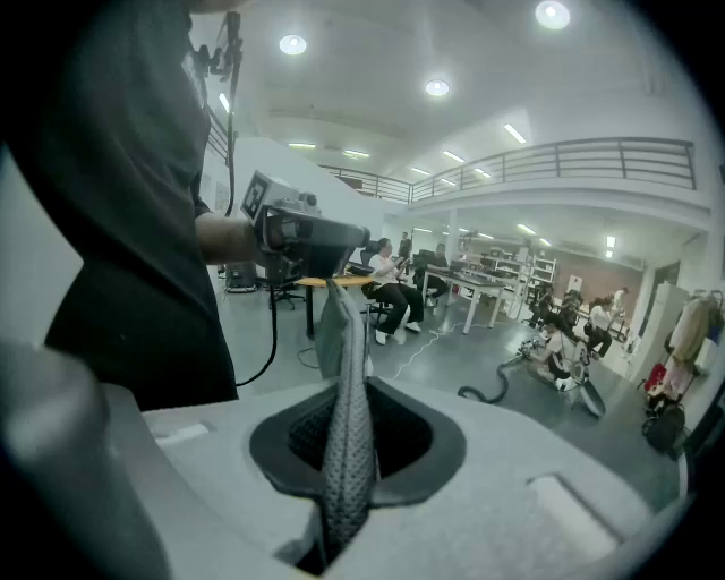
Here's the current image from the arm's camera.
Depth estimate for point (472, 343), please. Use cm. Roughly 200.1 cm from the viewpoint.
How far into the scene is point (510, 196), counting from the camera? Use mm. It's about 2703 mm away.
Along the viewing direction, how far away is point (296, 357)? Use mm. That's 1532 mm.
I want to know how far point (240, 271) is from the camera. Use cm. It's roughly 301.2 cm from the lens.
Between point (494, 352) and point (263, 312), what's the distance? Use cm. Estimated: 332.6 cm.
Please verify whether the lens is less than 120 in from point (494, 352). yes
